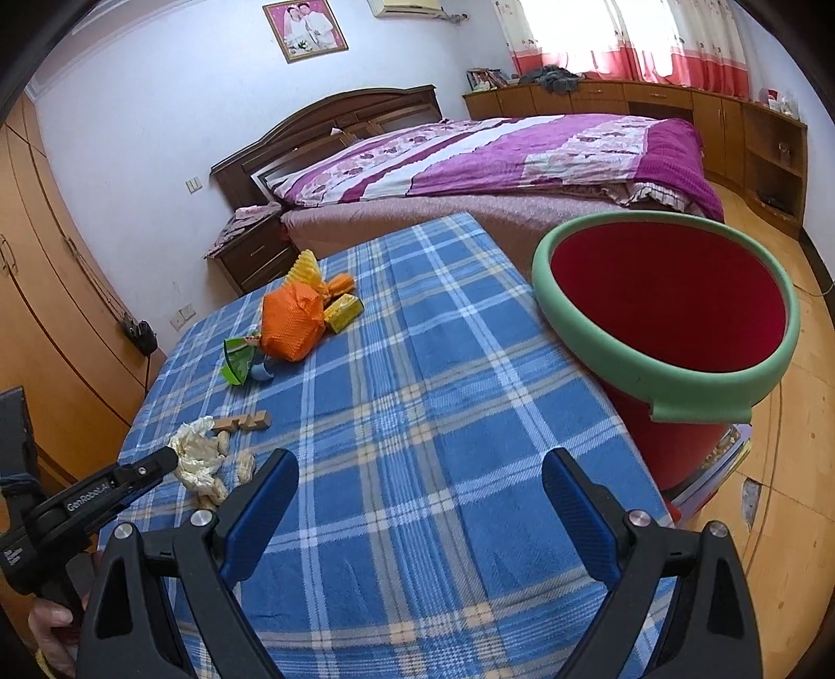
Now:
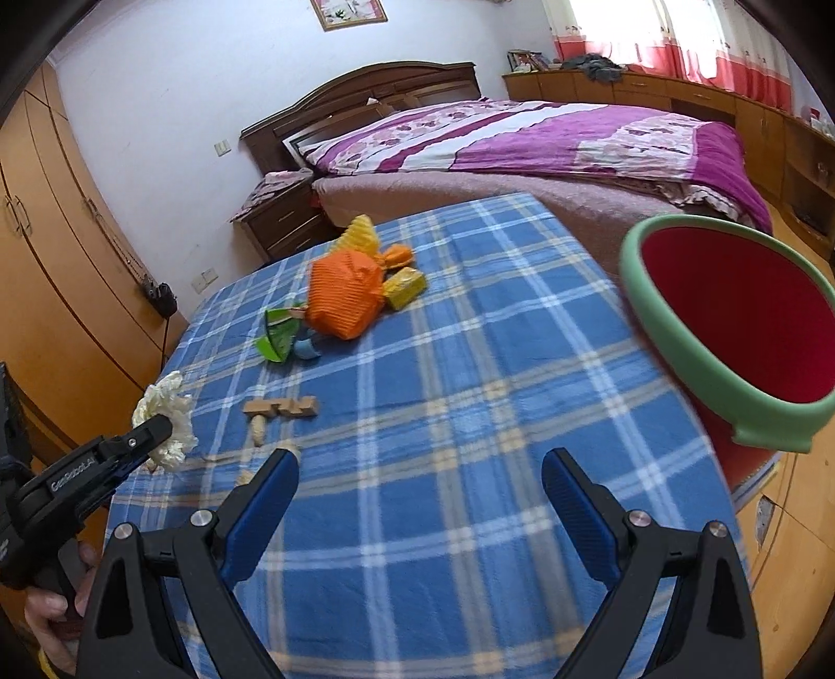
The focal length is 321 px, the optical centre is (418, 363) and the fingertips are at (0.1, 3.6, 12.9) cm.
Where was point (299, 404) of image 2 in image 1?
[254, 418]
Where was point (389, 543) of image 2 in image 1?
[321, 527]
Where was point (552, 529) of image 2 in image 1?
[455, 509]
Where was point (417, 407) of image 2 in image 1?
[346, 413]
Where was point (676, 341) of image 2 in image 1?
[576, 330]
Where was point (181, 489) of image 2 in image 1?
[161, 500]
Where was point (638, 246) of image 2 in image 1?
[549, 248]
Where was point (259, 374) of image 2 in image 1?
[225, 397]
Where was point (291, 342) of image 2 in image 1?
[248, 367]
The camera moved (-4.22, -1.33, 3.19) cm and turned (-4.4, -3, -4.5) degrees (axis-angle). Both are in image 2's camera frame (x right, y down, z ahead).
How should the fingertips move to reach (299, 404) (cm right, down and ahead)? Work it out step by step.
Same point in image 1: (254, 418)
Lens distortion: too large to triangulate
Estimated depth ≈ 22.6 cm
Right of the camera ≈ -8.9 cm
Down from the camera ≈ 3.1 cm
From the fingertips = (right, down, depth) - fingertips = (-8.9, 3.1, 22.6) - (0.1, 3.6, 12.9) = (-9.0, -0.5, 9.7) cm
Between the fingers? no
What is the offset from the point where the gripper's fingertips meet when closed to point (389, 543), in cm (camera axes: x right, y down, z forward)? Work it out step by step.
Same point in image 1: (321, 527)
Lens distortion: too large to triangulate
Estimated depth ≈ 15.0 cm
Right of the camera ≈ -1.5 cm
Down from the camera ≈ 9.5 cm
From the fingertips = (right, down, depth) - fingertips = (-1.5, 9.5, 15.0) - (0.1, 3.6, 12.9) = (-1.6, 5.9, 2.1) cm
Between the fingers? no
